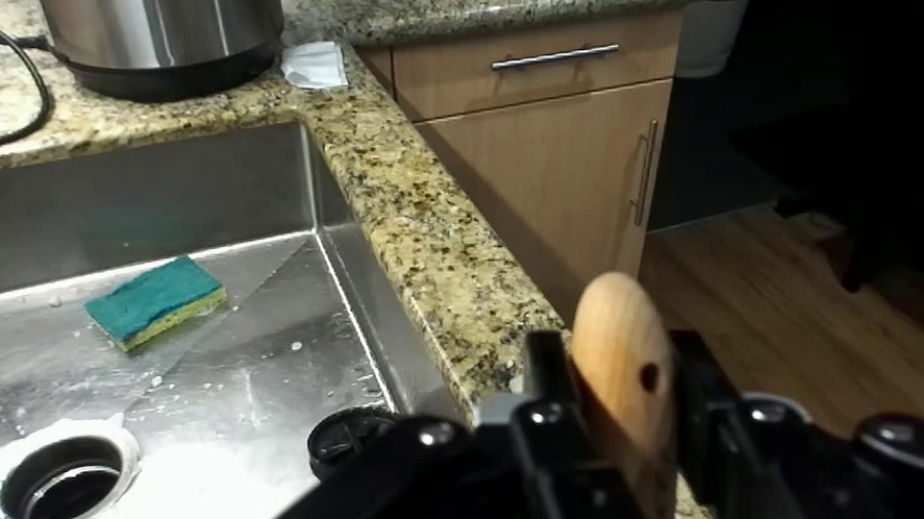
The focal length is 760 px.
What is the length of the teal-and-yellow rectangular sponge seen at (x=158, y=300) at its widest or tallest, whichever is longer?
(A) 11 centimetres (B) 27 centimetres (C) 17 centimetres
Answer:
(A) 11 centimetres
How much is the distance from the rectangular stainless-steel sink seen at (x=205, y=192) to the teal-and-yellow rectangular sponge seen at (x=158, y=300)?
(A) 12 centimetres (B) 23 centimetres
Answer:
(A) 12 centimetres
